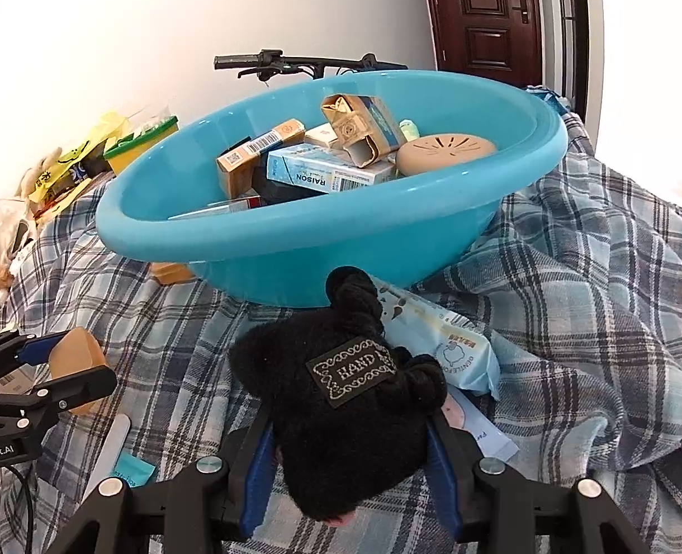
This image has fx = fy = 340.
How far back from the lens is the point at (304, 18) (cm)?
126.8 centimetres
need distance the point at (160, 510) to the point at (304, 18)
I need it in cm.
175.7 centimetres
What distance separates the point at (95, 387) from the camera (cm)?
15.0 centimetres
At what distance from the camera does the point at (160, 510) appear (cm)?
5.6 centimetres
